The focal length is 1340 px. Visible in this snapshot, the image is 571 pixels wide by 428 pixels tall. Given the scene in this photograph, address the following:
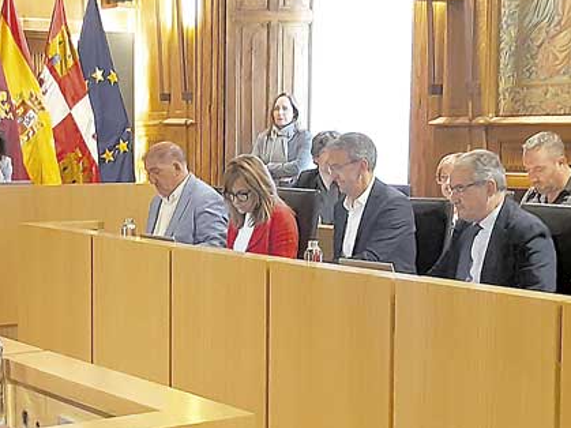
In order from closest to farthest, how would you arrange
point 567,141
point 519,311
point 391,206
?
point 519,311 → point 391,206 → point 567,141

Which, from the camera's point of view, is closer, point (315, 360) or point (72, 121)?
point (315, 360)

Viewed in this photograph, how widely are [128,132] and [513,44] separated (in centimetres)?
346

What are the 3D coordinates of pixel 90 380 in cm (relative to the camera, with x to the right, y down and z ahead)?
(-42, 36, 284)

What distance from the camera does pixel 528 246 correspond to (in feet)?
16.7

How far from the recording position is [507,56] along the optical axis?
9326 millimetres

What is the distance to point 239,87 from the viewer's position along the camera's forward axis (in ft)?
39.3

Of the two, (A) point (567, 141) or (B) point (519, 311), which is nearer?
(B) point (519, 311)

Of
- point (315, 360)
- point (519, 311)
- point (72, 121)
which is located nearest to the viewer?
point (519, 311)

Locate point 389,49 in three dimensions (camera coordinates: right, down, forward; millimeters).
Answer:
(868, -1387, 11493)

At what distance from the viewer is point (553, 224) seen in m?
5.42

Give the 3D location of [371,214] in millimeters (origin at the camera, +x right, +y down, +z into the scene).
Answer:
(357, 4, 5683)

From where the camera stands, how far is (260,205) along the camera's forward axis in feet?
19.1

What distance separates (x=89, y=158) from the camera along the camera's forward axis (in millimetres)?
10780

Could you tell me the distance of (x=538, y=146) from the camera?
23.0 feet

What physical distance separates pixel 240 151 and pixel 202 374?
276 inches

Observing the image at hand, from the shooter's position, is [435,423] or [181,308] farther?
[181,308]

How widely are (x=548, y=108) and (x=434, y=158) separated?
1.03 metres

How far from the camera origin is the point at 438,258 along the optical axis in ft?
19.8

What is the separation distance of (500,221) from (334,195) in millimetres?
2436

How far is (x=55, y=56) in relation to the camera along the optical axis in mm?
10962

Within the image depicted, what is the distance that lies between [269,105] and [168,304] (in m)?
6.90

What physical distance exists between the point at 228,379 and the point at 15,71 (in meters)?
6.69
